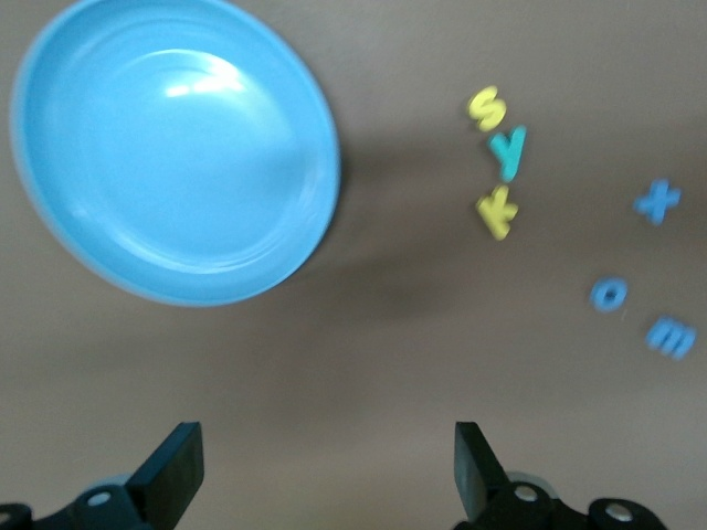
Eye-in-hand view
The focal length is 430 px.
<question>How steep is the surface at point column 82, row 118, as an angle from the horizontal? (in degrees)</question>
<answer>22°</answer>
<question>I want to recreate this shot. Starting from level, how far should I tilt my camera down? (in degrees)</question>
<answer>68°</answer>
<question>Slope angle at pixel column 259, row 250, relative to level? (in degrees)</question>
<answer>22°</answer>
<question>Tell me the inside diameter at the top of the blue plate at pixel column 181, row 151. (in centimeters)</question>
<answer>19 centimetres</answer>
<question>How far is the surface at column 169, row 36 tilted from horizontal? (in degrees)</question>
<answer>20°</answer>
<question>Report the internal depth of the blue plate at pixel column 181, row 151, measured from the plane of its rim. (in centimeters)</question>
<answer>2 centimetres</answer>
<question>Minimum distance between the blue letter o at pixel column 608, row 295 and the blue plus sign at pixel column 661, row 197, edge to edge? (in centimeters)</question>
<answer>5 centimetres</answer>
